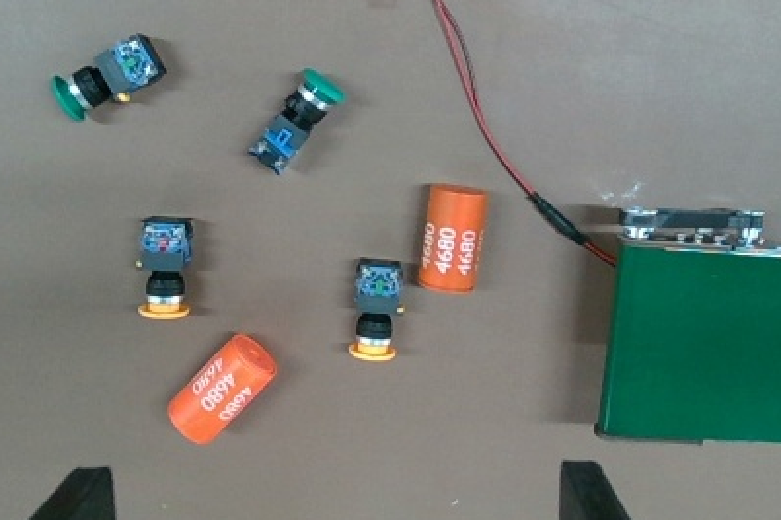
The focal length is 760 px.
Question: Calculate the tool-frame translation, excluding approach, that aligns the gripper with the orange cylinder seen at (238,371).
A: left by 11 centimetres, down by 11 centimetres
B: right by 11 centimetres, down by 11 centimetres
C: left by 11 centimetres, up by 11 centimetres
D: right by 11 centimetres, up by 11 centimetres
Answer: A: left by 11 centimetres, down by 11 centimetres

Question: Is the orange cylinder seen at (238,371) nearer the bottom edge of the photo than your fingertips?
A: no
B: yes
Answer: A: no

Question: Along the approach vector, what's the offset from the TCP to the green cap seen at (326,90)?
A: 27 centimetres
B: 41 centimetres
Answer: B: 41 centimetres

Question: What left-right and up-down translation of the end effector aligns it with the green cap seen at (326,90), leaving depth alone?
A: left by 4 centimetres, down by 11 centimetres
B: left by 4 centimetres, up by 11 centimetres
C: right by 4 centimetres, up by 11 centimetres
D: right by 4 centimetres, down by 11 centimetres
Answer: B: left by 4 centimetres, up by 11 centimetres

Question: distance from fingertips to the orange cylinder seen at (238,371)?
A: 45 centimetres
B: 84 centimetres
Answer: A: 45 centimetres

